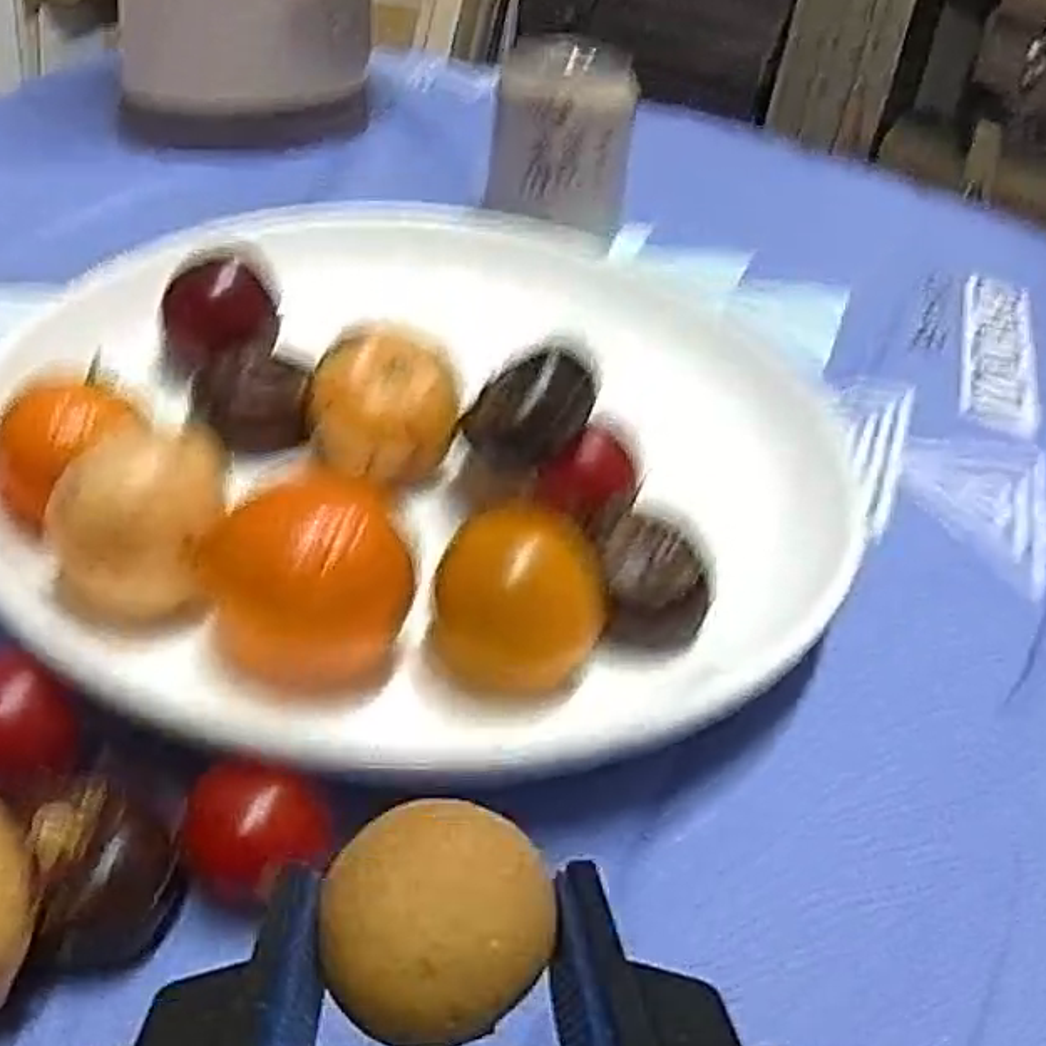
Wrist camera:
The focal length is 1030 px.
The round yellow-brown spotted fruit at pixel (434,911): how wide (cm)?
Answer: approximately 2.8 centimetres
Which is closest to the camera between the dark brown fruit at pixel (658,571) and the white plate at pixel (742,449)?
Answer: the dark brown fruit
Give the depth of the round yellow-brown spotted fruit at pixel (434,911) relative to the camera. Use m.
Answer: approximately 0.106 metres
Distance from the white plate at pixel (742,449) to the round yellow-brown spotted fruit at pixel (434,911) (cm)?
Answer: approximately 24.1 centimetres
